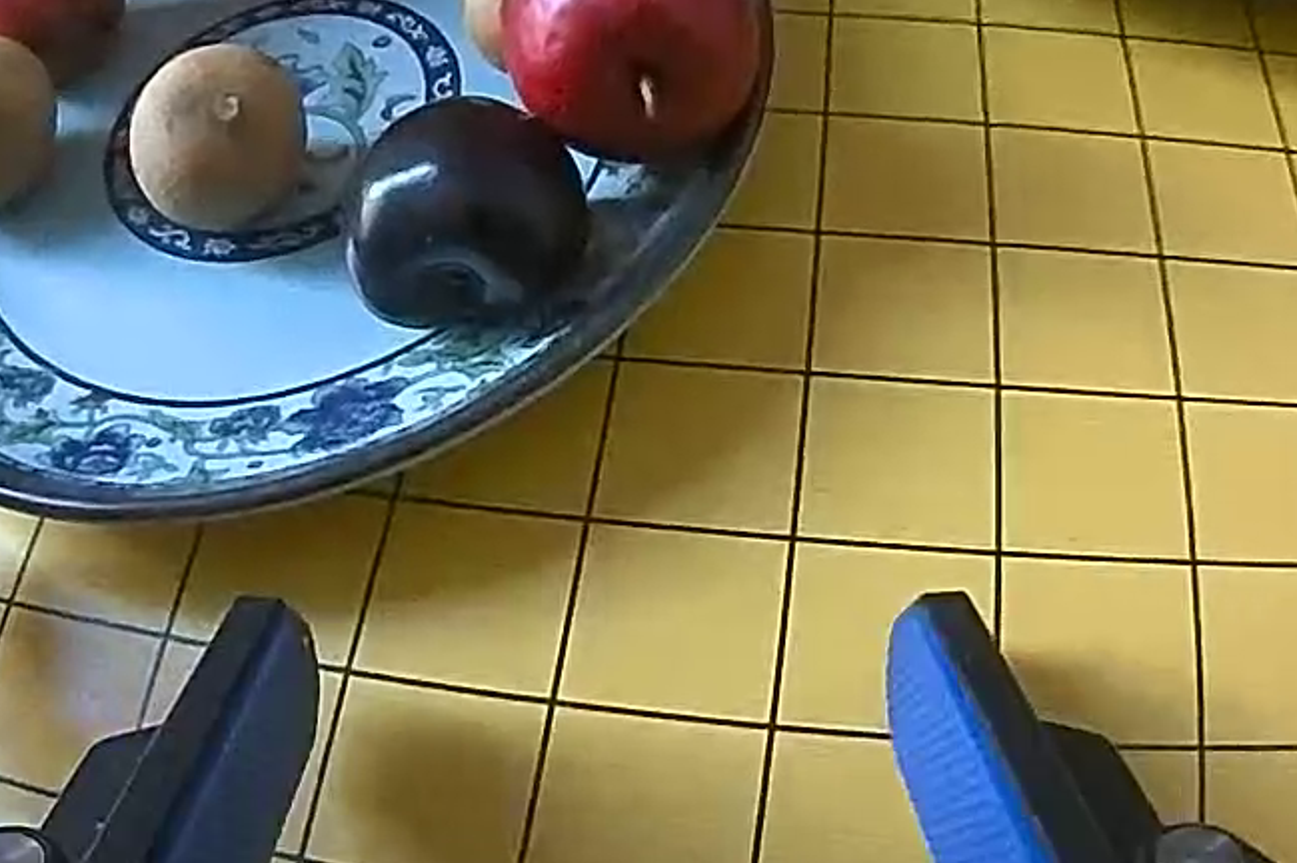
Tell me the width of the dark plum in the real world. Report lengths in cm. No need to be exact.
about 3 cm
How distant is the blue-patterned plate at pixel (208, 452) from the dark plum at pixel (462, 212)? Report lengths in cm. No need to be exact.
about 4 cm
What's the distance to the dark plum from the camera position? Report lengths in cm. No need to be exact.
about 14 cm
